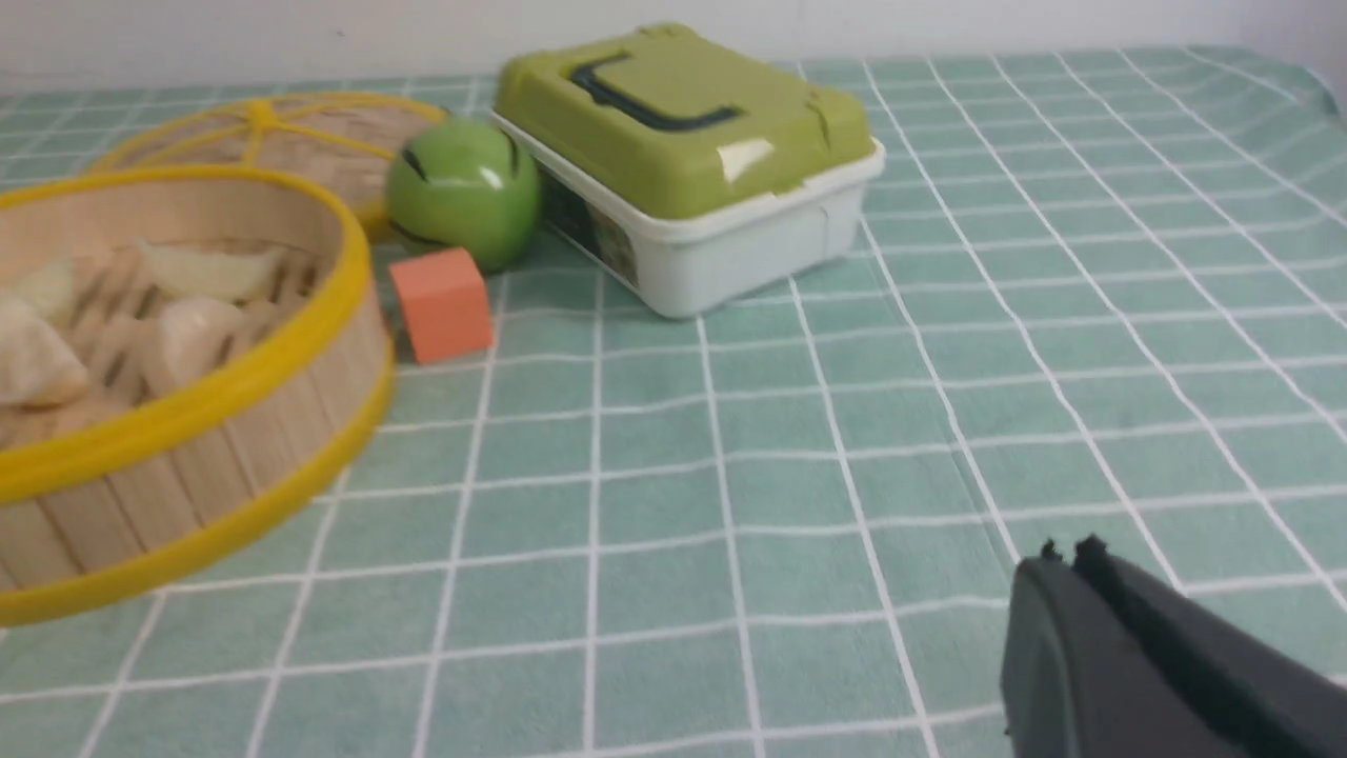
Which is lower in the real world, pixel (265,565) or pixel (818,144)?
Pixel (265,565).
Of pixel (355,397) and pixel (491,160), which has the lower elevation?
Pixel (355,397).
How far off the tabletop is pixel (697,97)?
82 millimetres.
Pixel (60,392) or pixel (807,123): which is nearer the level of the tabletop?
Pixel (60,392).
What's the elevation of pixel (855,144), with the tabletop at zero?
68 millimetres.
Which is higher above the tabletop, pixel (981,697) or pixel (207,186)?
Pixel (207,186).
